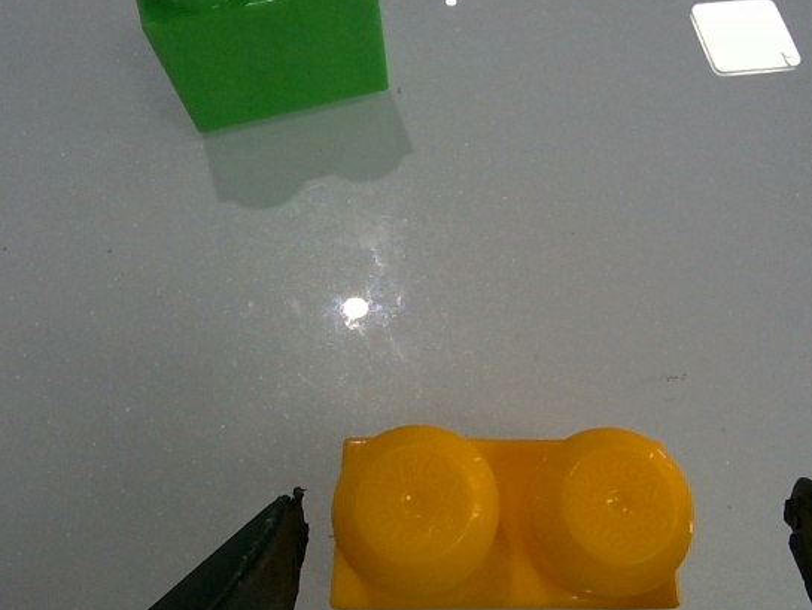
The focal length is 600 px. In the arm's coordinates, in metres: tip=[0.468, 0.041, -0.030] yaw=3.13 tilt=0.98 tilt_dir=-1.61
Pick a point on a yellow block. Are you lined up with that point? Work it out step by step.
Yellow block: at (511, 519)
Spot straight below the gripper: (529, 485)
Error right in the picture ≈ -0.002 m
Error up in the picture ≈ -0.005 m
Picture right, in the arm's axes = (cos(yaw), sin(yaw)) = (cos(3.13), sin(3.13)) = (-1.000, 0.012)
Picture up, in the arm's axes = (-sin(yaw), cos(yaw)) = (-0.012, -1.000)
Move = error right × picture right + error up × picture up = -0.002 × (-1.000, 0.012) + (-0.005) × (-0.012, -1.000) = (0.002, 0.005) m
New position = tip + move = (0.468, 0.041) + (0.002, 0.005) = (0.470, 0.046) m
Distance to move = √(0.002² + 0.005²) = 0.005 m
Lined up (within 0.02 m)? 0.005 < 0.02, so yes
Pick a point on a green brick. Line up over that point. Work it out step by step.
Green brick: at (265, 55)
Spot straight below the gripper: (529, 485)
Error right in the picture ≈ -0.069 m
Error up in the picture ≈ 0.126 m
Picture right, in the arm's axes = (cos(yaw), sin(yaw)) = (cos(3.13), sin(3.13)) = (-1.000, 0.012)
Picture up, in the arm's axes = (-sin(yaw), cos(yaw)) = (-0.012, -1.000)
Move = error right × picture right + error up × picture up = -0.069 × (-1.000, 0.012) + 0.126 × (-0.012, -1.000) = (0.067, -0.127) m
New position = tip + move = (0.468, 0.041) + (0.067, -0.127) = (0.535, -0.086) m
Distance to move = √(0.067² + (-0.127)²) = 0.144 m
Lined up before moving (within 0.02 m)? 0.144 ≥ 0.02, so no
